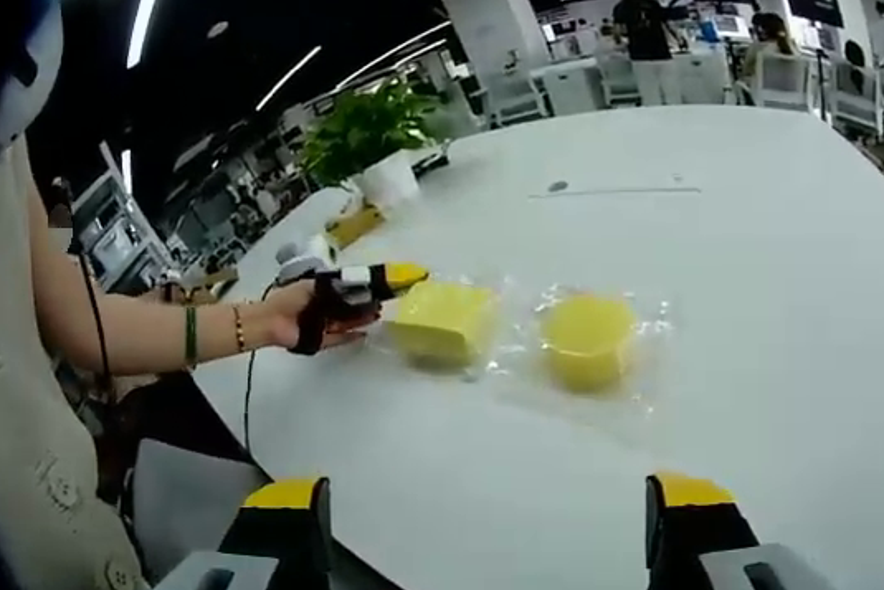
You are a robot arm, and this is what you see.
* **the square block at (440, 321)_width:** 11.8 centimeters
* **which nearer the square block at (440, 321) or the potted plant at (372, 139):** the square block
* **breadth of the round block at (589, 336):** 7.1 centimeters
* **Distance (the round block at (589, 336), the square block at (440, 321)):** 14.9 centimeters
